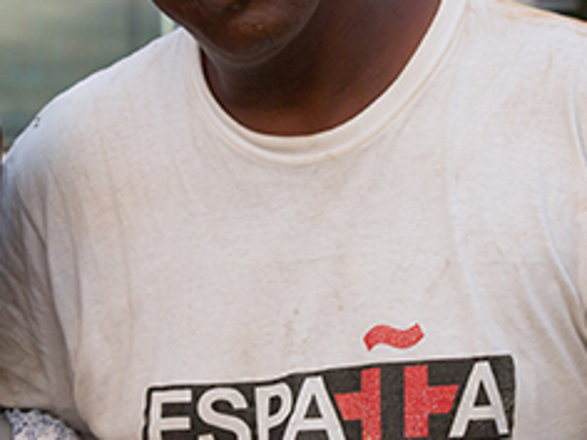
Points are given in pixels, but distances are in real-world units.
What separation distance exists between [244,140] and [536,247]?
36 centimetres

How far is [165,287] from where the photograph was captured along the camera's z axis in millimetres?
1881

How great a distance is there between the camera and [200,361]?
6.07 feet

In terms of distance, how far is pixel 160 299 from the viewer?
1884 millimetres

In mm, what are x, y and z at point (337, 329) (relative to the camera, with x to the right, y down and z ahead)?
(48, 122, 1798)

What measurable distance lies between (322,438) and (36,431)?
1.53 feet

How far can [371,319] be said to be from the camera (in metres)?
1.79

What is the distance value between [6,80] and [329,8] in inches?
89.2

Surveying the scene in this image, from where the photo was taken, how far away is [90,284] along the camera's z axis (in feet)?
6.40

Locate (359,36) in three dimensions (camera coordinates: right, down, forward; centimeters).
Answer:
(8, -21, 186)

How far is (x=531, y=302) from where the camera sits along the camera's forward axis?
175 cm

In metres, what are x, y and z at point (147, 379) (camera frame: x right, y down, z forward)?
(-0.17, 0.19, 1.88)

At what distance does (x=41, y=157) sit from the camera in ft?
6.71

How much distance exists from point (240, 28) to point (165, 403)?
44 centimetres

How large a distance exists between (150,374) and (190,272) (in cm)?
13

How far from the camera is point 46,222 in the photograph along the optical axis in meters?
2.02

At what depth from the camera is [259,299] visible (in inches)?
72.0

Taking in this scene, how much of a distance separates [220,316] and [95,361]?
19cm
